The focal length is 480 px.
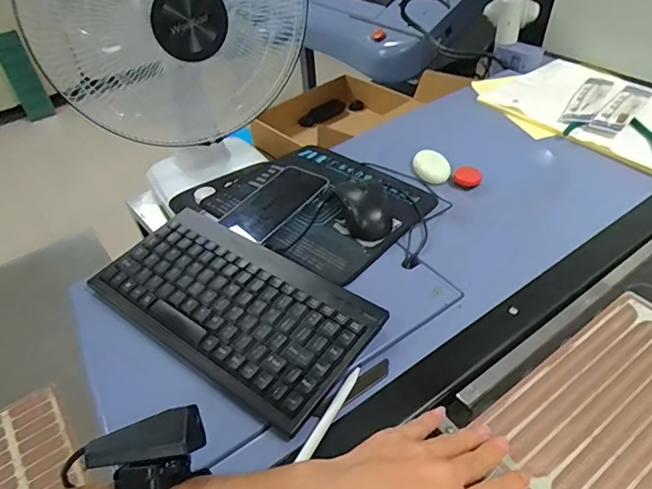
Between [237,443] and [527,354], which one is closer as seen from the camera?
[237,443]

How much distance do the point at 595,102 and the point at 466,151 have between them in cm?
23.3

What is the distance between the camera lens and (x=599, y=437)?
1.265 ft

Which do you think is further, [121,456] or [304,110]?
[304,110]

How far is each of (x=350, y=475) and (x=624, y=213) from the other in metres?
0.505

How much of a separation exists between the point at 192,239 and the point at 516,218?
0.403 metres

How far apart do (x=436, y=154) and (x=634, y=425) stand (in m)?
0.449

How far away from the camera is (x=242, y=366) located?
0.427 m

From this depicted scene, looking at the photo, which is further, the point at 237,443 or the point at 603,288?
the point at 603,288

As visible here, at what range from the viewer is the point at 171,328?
0.463 metres

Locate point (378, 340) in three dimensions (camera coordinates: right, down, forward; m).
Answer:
(0.051, 0.092, 0.462)

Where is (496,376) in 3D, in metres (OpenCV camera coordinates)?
(0.154, 0.118, 0.433)

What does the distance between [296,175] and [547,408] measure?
0.420 metres

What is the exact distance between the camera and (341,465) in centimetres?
30.0

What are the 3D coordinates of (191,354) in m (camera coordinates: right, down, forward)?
(-0.125, 0.103, 0.448)

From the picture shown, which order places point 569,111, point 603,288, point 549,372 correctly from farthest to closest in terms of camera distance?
point 569,111 → point 603,288 → point 549,372

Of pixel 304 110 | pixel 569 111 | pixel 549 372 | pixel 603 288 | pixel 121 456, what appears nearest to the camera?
pixel 121 456

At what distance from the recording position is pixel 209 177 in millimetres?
1104

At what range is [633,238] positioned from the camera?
0.558 meters

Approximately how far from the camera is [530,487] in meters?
0.356

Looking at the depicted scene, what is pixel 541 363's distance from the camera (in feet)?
1.439

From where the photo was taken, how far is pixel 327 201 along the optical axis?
2.081 ft

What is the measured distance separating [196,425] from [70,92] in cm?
213.8
